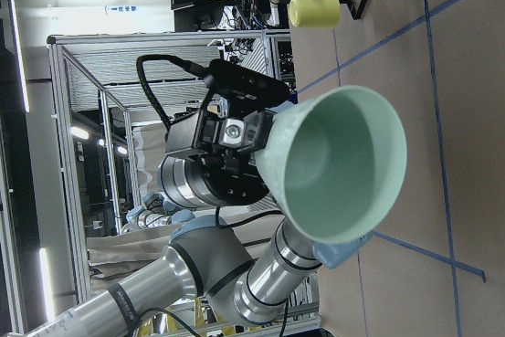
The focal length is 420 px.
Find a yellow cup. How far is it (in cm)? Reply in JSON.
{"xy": [313, 10], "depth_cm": 81.9}
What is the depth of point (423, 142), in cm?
73.3
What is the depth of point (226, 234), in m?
0.64
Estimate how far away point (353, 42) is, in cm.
95.9
